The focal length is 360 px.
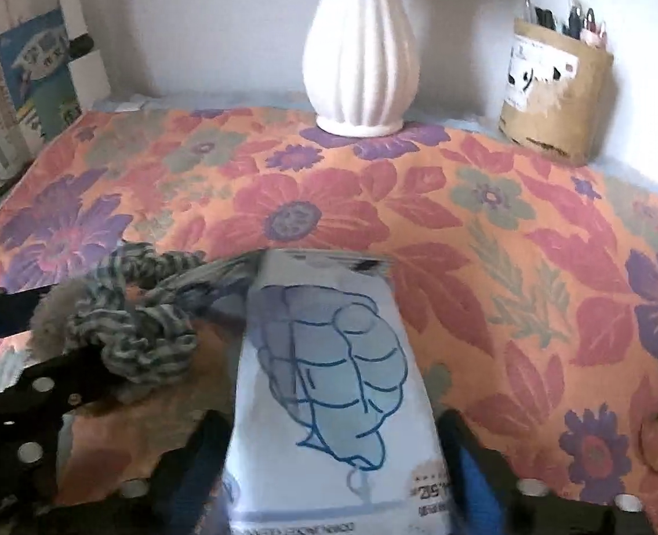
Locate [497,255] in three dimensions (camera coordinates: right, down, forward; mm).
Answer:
(90, -9, 176)

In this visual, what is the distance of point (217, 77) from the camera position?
0.353m

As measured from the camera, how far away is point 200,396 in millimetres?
122

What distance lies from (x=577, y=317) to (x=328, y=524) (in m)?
0.152

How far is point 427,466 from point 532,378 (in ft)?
0.251

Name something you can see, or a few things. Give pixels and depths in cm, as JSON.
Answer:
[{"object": "pale blue wipes pack", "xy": [331, 411], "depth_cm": 8.3}, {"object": "scrunchie", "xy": [140, 318], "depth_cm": 11.3}]

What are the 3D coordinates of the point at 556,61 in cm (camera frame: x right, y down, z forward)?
(17.7, -17.2, 20.7)

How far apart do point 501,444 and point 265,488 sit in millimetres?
88

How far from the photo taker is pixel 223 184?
0.759 ft

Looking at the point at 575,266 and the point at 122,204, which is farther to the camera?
the point at 122,204

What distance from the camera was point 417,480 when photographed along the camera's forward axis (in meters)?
0.073

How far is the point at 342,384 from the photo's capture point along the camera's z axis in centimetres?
8.9

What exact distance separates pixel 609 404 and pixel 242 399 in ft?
0.490

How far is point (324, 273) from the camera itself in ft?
0.393

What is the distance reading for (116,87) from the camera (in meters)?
0.383

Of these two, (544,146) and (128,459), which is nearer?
(128,459)

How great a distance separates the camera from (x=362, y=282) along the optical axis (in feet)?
0.391

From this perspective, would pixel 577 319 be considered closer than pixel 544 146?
Yes
